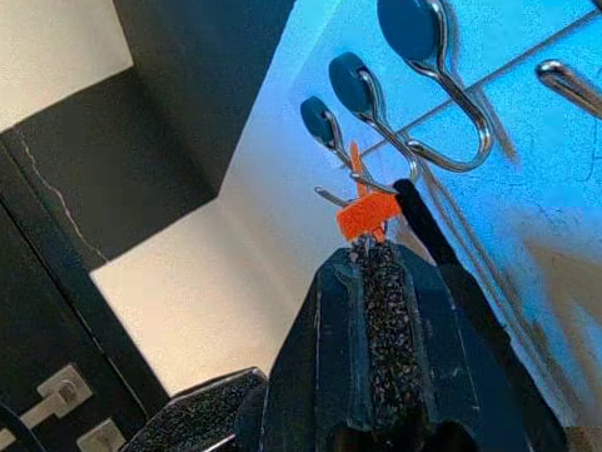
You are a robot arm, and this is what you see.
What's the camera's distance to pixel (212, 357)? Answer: ~0.613 meters
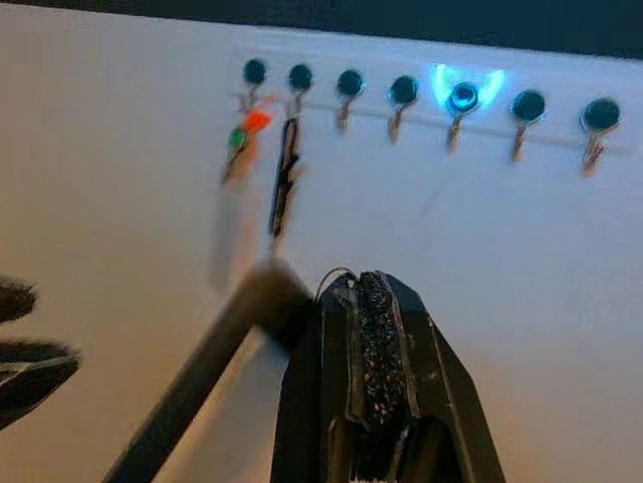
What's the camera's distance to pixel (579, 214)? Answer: ~0.245 meters
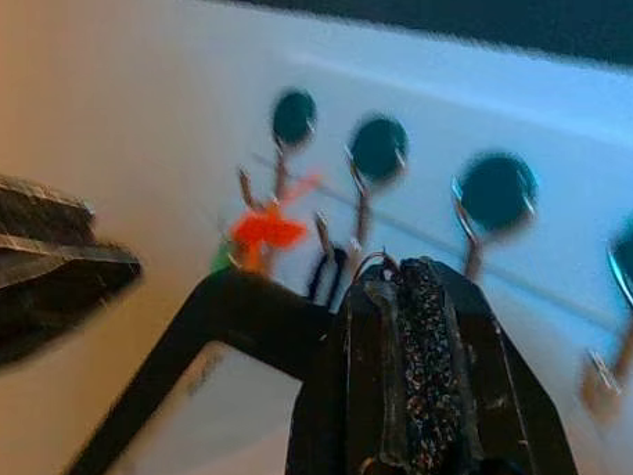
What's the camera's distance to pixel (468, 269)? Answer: ~0.138 meters
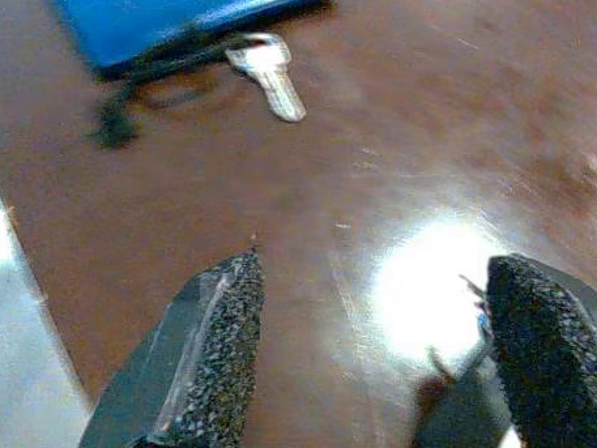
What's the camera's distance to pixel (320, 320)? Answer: ~0.143 meters
